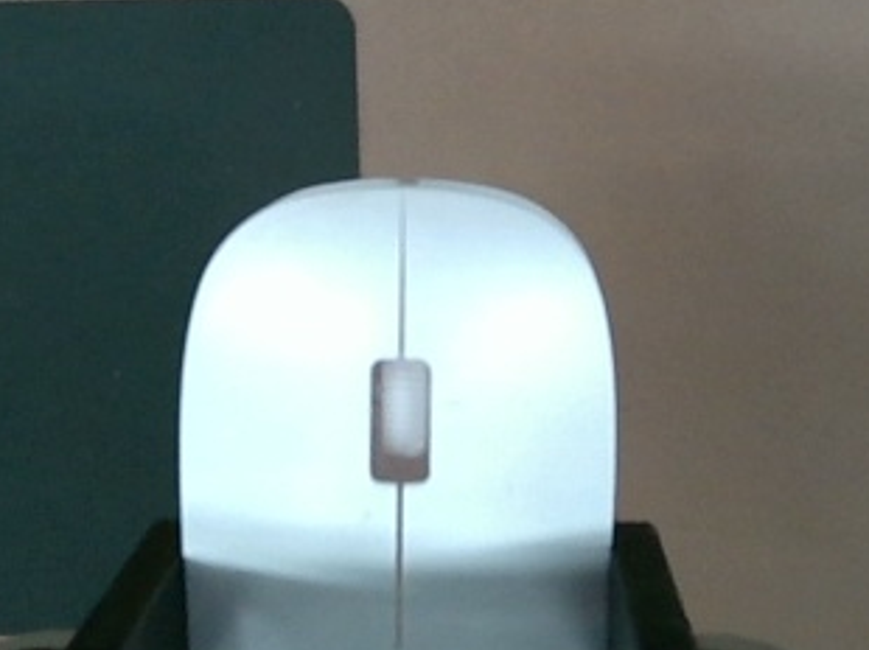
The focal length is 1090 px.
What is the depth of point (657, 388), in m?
0.34
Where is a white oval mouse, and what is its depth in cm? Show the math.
Position in the image: (399, 382)
Endpoints: (183, 519), (612, 519)
Span in pixels = 612 - 183 = 429 px
Real span ~ 5.4 cm
Distance from the camera = focal length * real span / span in pixels = 1090 * 5.4 / 429 = 13.7 cm
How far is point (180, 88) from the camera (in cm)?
32.7
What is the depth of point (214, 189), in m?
0.33
